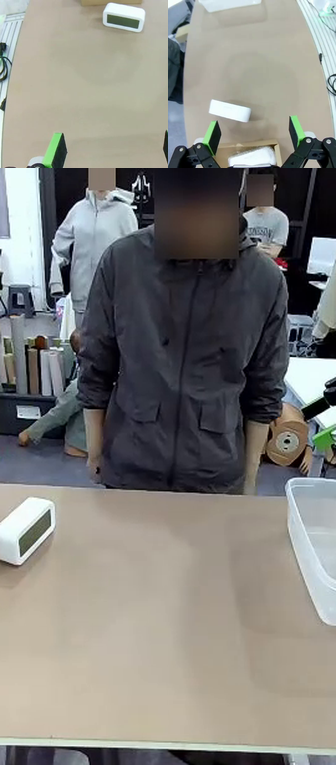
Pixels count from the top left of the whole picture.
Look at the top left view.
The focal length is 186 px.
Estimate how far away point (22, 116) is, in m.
0.465
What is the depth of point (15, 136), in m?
0.438
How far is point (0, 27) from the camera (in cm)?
79.4
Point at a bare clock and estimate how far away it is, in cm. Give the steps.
Pixel: (123, 17)
Endpoints: (103, 13), (144, 21)
Apparent size = sqrt((144 - 103)^2 + (21 - 13)^2) = 42 px
Physical size ≈ 13.5 cm
Distance from the camera = focal length * physical size / apparent size = 186 * 13.5 / 42 = 59.8 cm
